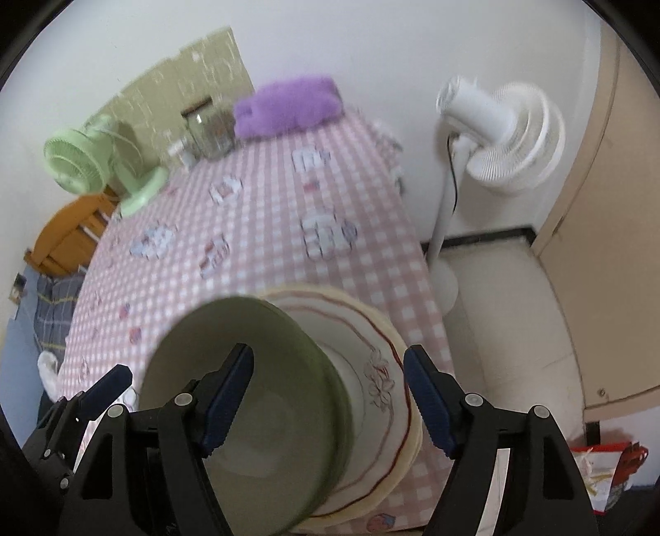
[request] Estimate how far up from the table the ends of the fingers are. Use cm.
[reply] The drop is 9.5 centimetres.
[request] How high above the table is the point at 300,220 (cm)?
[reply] Its height is 0.0 centimetres.
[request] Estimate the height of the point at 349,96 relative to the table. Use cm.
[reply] Its height is 1.9 centimetres.
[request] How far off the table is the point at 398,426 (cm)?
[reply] Its height is 5.3 centimetres.
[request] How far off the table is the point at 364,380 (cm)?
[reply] Its height is 3.7 centimetres.
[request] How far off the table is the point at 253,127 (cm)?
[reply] It's 3.7 centimetres up.
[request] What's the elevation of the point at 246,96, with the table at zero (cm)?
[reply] Its height is 8.7 centimetres.
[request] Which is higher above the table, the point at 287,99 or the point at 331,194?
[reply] The point at 287,99 is higher.
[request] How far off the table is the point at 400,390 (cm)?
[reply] It's 5.4 centimetres up.
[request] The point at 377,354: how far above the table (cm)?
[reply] It's 5.1 centimetres up.
